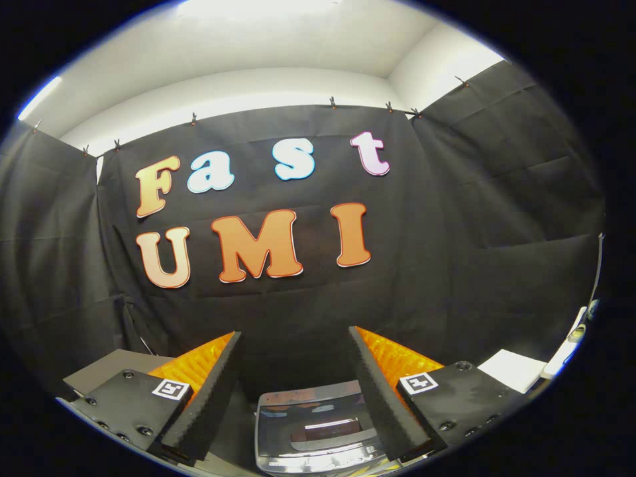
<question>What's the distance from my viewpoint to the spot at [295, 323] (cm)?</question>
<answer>87.1</answer>
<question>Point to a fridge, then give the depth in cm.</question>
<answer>can't see any fridge</answer>
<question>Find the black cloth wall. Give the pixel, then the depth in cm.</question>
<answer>[460, 265], 95.6 centimeters</answer>
